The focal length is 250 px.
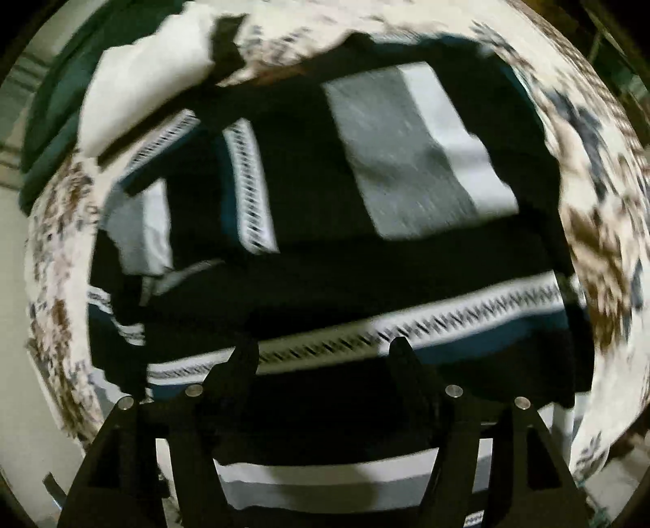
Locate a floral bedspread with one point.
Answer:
[601, 228]

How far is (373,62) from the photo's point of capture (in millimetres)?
190

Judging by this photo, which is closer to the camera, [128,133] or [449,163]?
[449,163]

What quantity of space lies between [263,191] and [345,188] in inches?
2.69

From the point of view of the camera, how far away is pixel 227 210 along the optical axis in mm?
205

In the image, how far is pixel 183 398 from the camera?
2.64 inches

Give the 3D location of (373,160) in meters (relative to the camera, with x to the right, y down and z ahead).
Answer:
(0.040, -0.088, 0.185)

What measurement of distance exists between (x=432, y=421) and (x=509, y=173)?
0.635 ft

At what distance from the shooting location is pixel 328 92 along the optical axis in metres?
0.200

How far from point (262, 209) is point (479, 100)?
22.6cm

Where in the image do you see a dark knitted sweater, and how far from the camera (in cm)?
(325, 211), 19.0 cm

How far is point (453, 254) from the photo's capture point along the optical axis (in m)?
0.164

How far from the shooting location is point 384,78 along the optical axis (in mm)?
187

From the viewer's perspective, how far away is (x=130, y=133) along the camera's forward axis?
0.254 meters

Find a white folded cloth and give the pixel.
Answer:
[150, 85]

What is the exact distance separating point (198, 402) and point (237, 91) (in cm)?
30.9

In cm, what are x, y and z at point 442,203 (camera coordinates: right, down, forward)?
(8.8, -5.1, 16.9)

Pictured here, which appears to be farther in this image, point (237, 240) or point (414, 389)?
point (237, 240)

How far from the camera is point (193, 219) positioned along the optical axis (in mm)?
210

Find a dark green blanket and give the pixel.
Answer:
(53,101)
